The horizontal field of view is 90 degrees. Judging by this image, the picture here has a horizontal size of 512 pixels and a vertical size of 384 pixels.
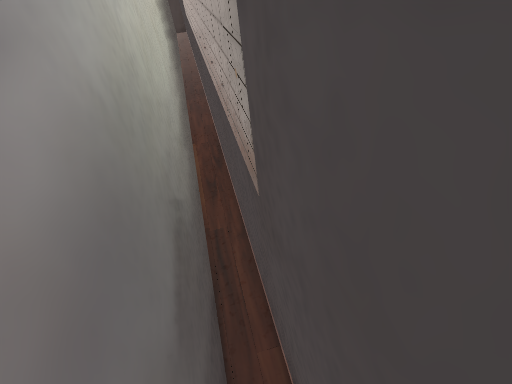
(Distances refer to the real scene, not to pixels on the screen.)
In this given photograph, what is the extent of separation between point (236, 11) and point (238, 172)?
81.5 cm

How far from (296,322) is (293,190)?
40.1 cm

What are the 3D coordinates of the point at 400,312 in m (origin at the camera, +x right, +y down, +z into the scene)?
(0.096, 0.080, 0.172)

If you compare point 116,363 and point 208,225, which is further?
point 208,225

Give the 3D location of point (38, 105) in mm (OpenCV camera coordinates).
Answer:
(-257, -102, 305)

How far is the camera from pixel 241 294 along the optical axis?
4.807 ft

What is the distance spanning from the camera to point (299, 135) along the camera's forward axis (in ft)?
0.92

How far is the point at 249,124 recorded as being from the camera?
1.913 feet

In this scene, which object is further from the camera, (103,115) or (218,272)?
(218,272)

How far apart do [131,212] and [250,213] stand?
646 mm

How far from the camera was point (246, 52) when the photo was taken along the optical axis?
0.44m

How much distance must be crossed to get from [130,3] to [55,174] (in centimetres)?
114.2

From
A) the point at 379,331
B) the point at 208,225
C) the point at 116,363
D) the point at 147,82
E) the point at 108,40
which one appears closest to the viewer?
the point at 379,331

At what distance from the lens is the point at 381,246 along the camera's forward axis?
0.17 metres

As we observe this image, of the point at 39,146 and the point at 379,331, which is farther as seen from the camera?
the point at 39,146

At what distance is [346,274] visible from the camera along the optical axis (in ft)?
0.81

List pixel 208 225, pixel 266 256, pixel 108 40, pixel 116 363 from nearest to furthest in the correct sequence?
pixel 116 363
pixel 108 40
pixel 266 256
pixel 208 225

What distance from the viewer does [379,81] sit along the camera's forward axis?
0.454ft

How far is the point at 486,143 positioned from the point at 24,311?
1.073ft

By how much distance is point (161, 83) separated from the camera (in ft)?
4.76

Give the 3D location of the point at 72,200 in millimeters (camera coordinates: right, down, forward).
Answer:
(-232, 11, 326)

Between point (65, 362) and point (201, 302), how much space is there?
82.8 centimetres

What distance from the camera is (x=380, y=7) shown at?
12.5cm
